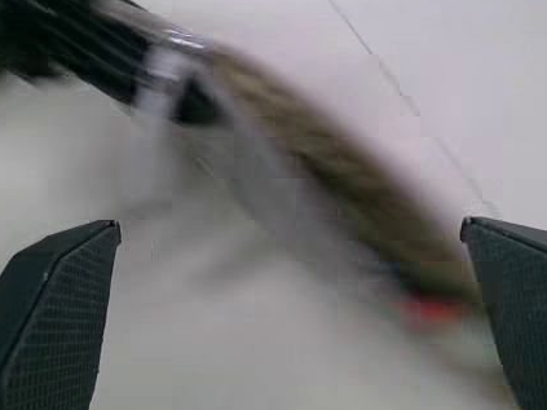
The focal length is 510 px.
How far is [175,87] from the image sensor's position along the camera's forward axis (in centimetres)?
18.3

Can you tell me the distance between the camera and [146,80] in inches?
7.11

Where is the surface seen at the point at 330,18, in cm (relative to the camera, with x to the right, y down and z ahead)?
(4.3, -14.2, 38.8)

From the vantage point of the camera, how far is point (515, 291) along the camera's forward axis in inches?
3.36

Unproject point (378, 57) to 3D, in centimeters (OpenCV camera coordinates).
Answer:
(7.7, -10.9, 38.0)

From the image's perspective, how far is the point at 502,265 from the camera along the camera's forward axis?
0.09m

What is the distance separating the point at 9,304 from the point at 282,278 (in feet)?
0.59

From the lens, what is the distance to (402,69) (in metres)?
0.38

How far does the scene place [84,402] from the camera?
79 mm

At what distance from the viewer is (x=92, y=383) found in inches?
3.32

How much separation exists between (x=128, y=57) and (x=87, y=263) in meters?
0.12

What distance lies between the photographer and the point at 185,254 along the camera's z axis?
0.23 metres

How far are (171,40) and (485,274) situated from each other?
13.4 centimetres

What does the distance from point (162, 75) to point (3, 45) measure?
2.41 inches

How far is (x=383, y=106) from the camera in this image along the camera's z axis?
35.2 cm

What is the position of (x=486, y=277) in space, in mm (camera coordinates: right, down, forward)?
(39, 13, 96)
